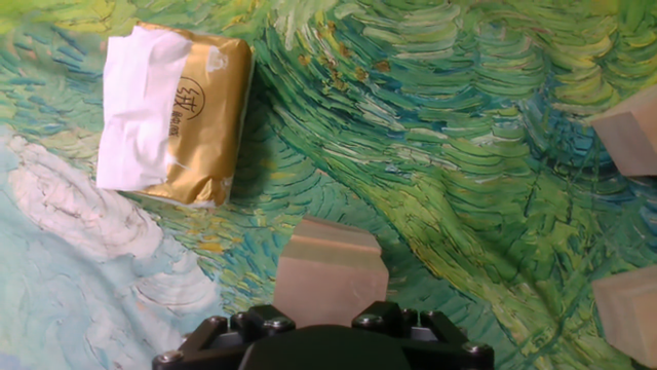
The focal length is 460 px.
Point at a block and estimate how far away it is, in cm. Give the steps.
Position in the image: (332, 273)
Endpoints: (277, 268), (386, 284)
Size in pixels = sqrt((386 - 277)**2 + (284 - 268)**2) = 110 px
Physical size ~ 5.6 cm
Depth = focal length * physical size / size in pixels = 460 * 5.6 / 110 = 23.4 cm
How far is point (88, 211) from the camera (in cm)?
41.3
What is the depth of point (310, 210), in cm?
41.6
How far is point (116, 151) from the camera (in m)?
0.36
